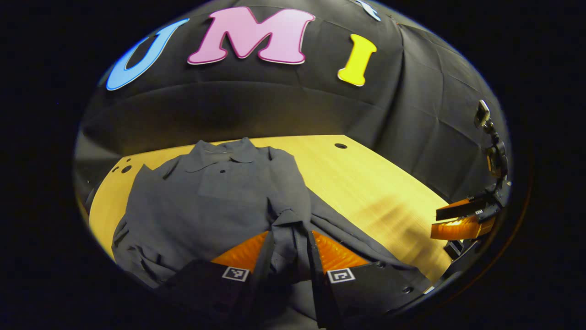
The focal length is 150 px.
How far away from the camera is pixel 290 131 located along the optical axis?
1.889 ft

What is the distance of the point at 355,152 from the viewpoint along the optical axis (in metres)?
0.513

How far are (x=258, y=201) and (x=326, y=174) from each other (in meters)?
0.199

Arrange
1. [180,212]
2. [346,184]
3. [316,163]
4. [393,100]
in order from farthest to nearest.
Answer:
1. [393,100]
2. [316,163]
3. [346,184]
4. [180,212]

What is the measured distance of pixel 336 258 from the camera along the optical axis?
83mm

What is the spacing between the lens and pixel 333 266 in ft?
0.236

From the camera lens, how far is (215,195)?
0.249m

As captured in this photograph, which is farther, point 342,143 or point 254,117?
point 342,143

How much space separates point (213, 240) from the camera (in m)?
0.162

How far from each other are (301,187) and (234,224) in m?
0.139

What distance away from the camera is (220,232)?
178 mm

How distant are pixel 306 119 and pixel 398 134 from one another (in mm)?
451

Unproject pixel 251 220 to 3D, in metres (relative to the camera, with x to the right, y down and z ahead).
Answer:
(-0.061, 0.090, 0.201)

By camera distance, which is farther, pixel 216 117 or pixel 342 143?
pixel 342 143

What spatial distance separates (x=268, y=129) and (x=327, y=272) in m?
0.534

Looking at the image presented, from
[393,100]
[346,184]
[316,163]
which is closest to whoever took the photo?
[346,184]

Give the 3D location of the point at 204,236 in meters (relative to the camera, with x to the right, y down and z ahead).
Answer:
(-0.129, 0.116, 0.165)

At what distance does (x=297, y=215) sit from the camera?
0.641 ft

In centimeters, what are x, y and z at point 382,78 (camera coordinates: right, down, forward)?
(44.9, -49.8, 48.9)

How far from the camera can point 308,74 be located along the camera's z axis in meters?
0.410

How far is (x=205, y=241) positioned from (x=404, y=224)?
0.373 meters

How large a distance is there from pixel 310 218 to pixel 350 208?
0.102 meters
